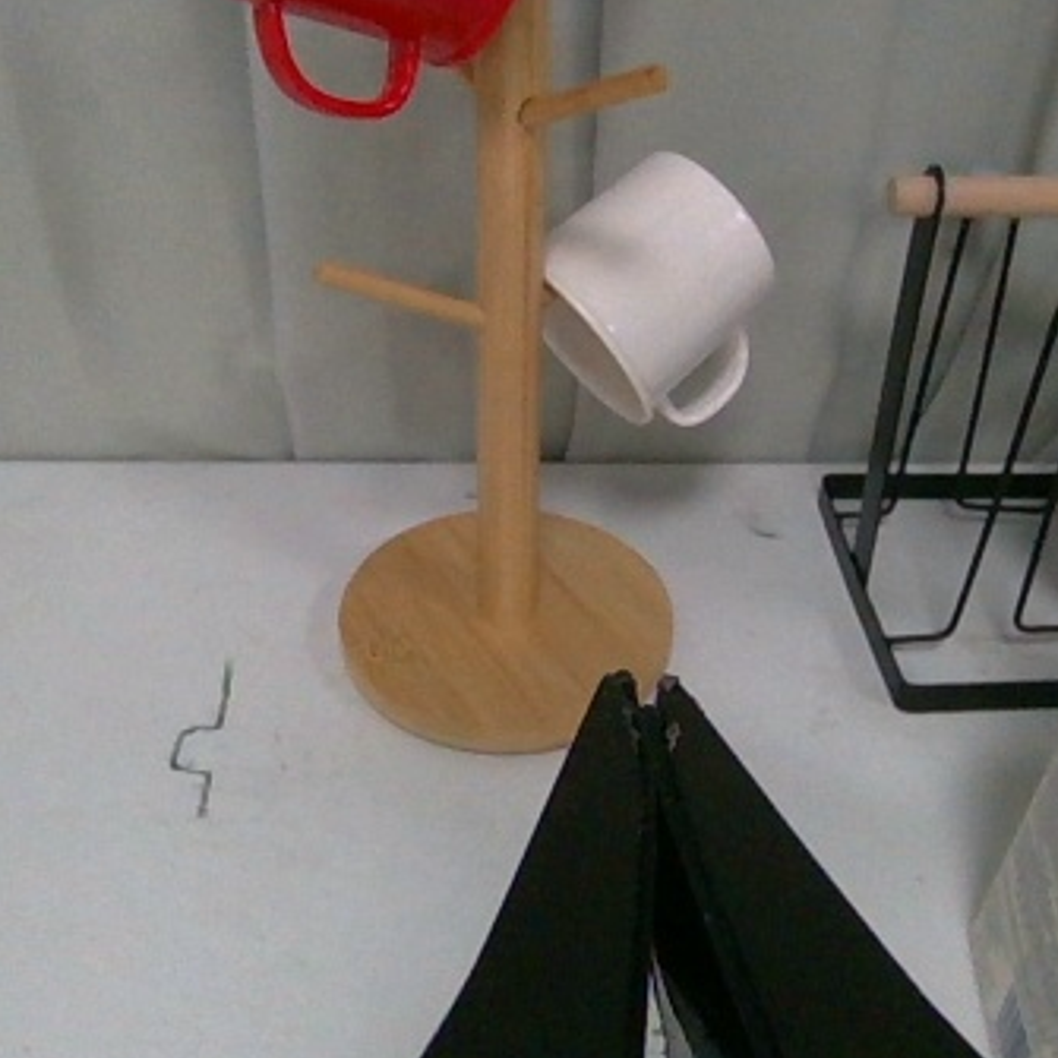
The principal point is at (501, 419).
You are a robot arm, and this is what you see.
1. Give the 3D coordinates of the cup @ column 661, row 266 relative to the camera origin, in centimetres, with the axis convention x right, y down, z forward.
(5.1, -4.9, 40.6)
